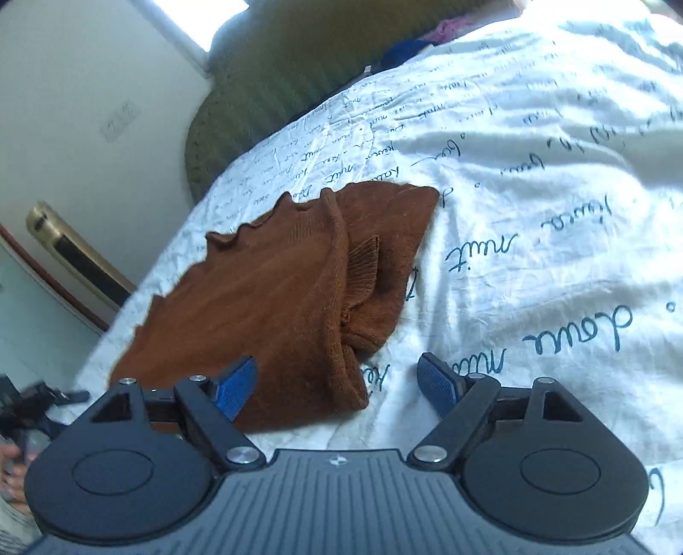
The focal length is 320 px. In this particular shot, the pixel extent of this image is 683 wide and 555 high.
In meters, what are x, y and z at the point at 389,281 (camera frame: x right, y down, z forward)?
(0.029, -0.003, 0.179)

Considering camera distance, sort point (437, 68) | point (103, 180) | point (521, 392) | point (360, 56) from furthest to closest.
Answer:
1. point (360, 56)
2. point (103, 180)
3. point (437, 68)
4. point (521, 392)

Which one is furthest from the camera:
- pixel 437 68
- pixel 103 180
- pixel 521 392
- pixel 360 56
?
pixel 360 56

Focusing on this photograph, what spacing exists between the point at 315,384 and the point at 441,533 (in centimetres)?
12.3

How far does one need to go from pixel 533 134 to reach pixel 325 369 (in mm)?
198

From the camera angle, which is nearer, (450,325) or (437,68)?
(450,325)

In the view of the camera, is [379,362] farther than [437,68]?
No

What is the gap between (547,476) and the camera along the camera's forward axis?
0.141ft

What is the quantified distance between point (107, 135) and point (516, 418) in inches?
56.33

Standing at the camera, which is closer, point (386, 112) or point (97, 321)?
point (386, 112)

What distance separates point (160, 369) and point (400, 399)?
0.230 metres

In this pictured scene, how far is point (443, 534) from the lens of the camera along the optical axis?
3.6 cm

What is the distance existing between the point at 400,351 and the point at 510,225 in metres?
0.090

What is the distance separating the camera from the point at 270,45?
0.980 meters

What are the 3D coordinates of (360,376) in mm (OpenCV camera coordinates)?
(11, 43, 151)

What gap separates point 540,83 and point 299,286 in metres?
0.286

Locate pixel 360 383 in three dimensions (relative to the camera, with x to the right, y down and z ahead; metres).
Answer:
(0.011, 0.046, 0.147)

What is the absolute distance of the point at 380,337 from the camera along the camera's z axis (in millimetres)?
158

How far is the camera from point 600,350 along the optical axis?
83 millimetres

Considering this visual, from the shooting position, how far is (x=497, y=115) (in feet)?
0.743

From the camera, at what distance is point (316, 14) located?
97.4 centimetres

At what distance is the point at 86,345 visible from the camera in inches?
39.51

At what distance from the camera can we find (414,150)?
284 millimetres
